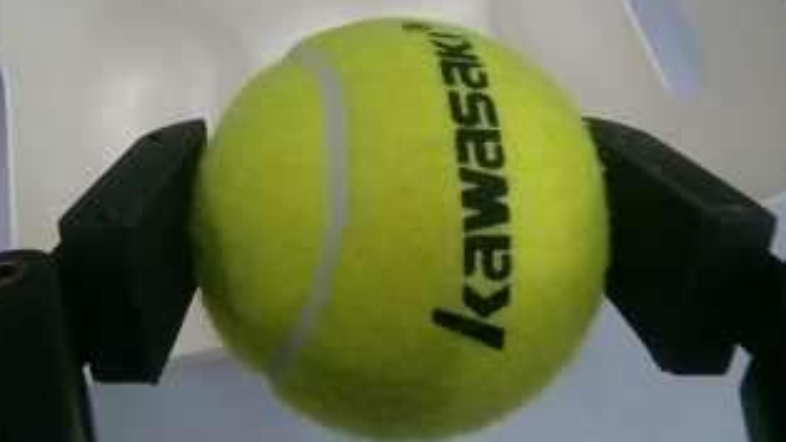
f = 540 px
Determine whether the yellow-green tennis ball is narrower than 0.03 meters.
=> No.
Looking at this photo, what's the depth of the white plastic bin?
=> 0.273 meters.
